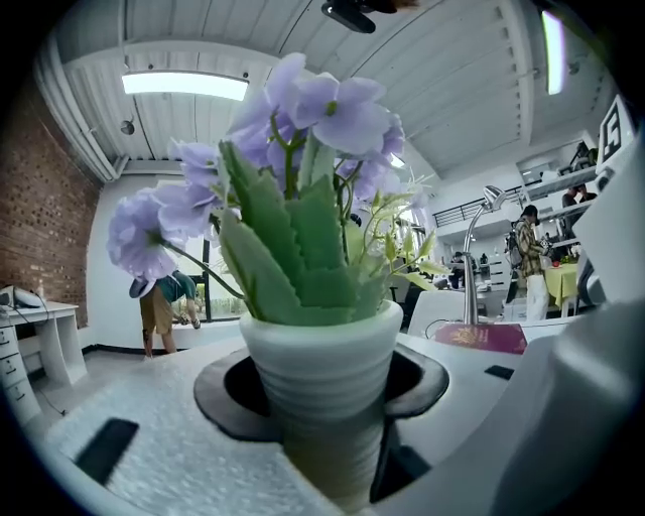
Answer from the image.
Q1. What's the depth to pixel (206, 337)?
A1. roughly 64.0in

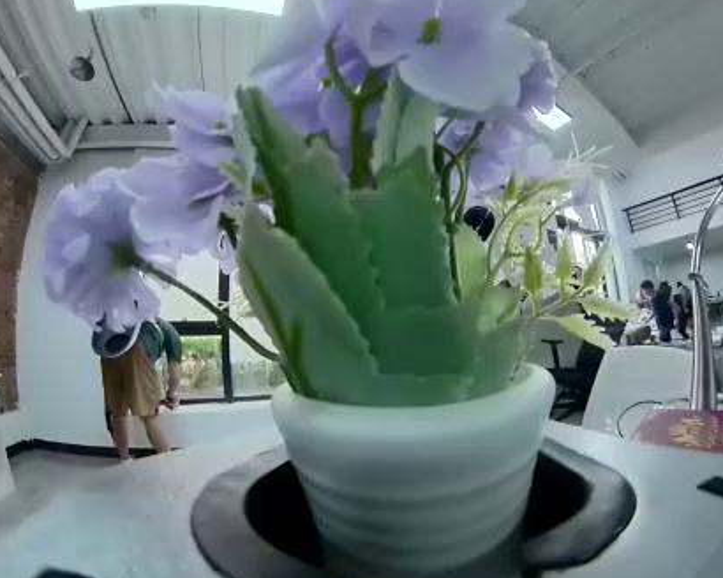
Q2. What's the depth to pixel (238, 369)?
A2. roughly 94.9in

